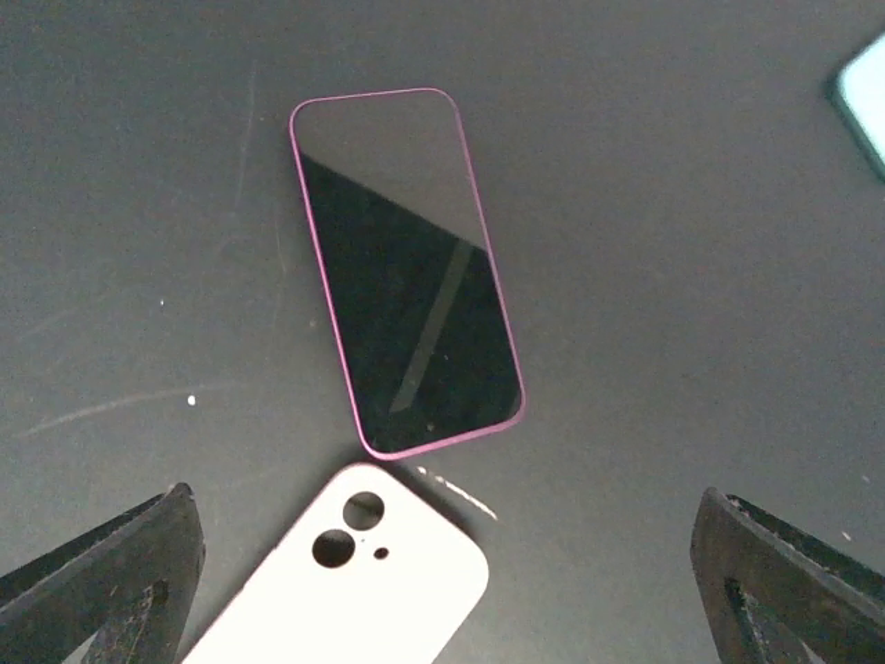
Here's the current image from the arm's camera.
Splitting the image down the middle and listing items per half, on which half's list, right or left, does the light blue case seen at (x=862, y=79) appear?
Right.
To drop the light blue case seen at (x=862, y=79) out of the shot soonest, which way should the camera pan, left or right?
Left.
